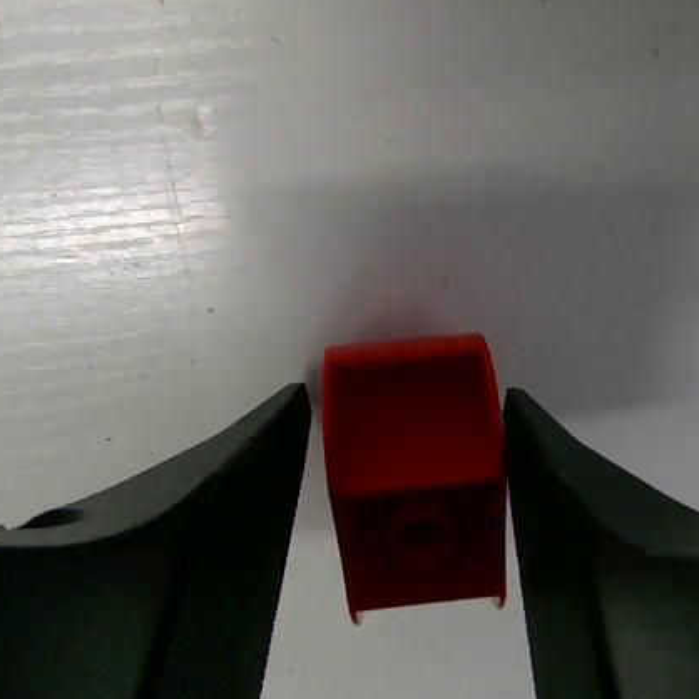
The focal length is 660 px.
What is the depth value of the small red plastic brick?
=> roughly 0.115 m
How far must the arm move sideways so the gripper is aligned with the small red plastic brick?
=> right: 0.003 m
